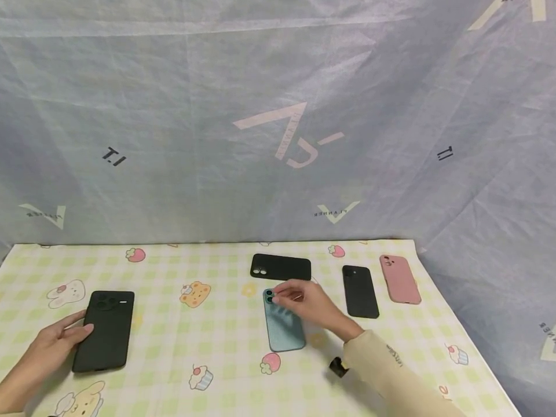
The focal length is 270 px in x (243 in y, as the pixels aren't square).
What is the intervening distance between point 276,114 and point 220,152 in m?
0.117

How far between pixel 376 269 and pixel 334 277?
119 millimetres

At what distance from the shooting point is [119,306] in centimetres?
55.5

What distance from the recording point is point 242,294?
61.6 centimetres

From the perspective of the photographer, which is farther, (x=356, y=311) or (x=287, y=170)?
(x=356, y=311)

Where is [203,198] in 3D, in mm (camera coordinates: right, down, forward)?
(-147, -22, 544)

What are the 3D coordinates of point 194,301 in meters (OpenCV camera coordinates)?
(-0.181, 0.224, 0.600)

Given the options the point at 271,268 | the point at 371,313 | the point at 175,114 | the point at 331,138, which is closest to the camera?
the point at 175,114

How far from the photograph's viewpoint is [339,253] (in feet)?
2.450

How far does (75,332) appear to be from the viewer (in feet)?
1.557

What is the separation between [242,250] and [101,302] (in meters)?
0.315

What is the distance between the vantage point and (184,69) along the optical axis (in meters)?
0.352

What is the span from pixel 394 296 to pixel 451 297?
19.0 cm

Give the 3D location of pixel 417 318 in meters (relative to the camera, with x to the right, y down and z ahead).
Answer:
(0.314, 0.276, 0.613)

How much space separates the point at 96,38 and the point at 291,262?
0.585m

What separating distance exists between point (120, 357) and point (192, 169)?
0.390 metres

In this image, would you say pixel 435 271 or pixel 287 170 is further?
pixel 435 271

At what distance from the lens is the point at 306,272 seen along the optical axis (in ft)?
2.231

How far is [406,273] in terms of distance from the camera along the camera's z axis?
70.8 cm

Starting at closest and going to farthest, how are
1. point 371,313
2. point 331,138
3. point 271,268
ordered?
point 331,138, point 371,313, point 271,268

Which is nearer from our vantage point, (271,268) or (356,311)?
(356,311)

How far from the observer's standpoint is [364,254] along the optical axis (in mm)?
751

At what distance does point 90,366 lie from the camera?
463 millimetres
